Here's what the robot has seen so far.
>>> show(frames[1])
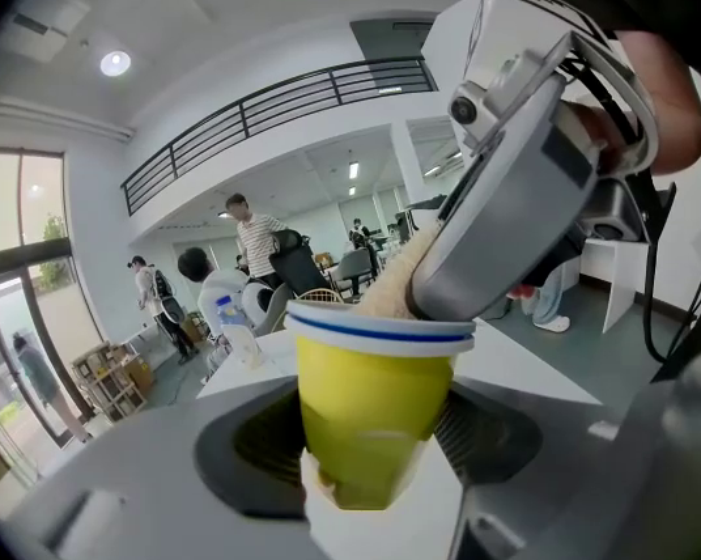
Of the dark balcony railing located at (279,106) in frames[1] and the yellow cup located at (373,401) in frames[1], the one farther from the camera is the dark balcony railing.
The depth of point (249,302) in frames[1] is 1.15 m.
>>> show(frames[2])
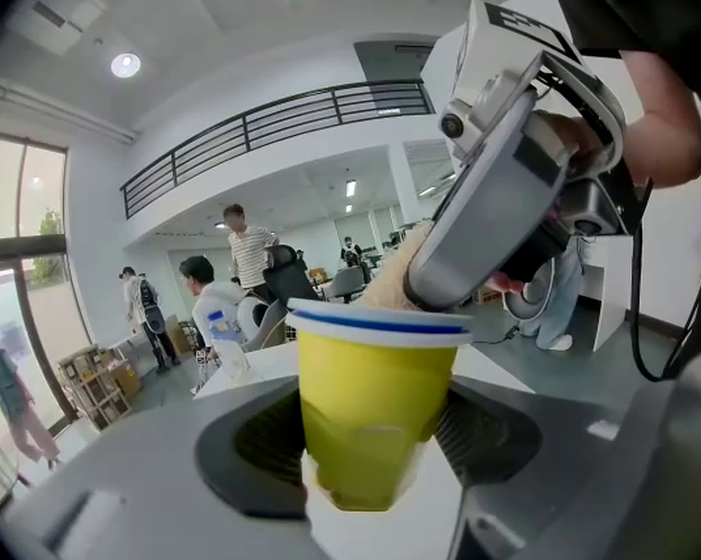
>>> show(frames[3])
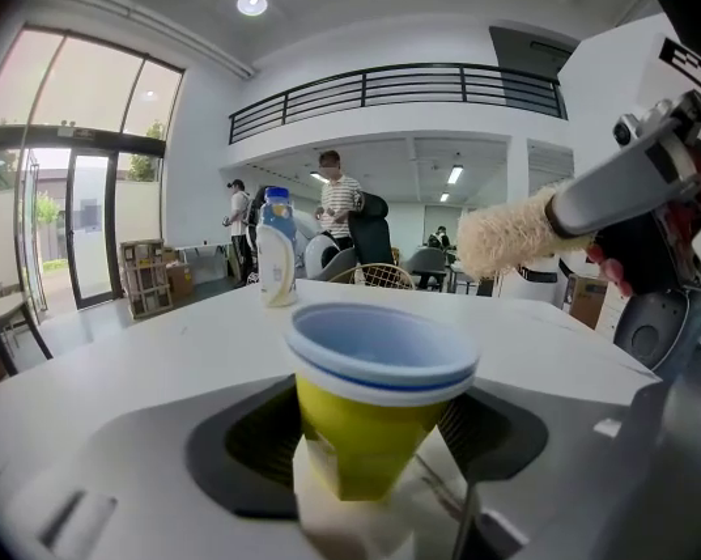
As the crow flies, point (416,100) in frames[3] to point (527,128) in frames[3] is 1.65 m.
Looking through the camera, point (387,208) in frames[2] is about 5.78 m away.
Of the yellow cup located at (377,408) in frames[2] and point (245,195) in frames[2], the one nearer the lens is the yellow cup located at (377,408) in frames[2].
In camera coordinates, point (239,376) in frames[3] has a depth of 0.16 m.
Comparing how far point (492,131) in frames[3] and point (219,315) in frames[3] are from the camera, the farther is point (492,131) in frames[3].
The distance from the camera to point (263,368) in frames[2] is 0.51 m.
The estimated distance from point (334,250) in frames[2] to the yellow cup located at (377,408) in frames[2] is 6.18 m.
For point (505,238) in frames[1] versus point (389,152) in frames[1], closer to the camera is point (505,238) in frames[1].
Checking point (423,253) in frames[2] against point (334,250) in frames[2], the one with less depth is point (423,253) in frames[2].
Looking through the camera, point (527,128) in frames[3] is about 1.65 m away.
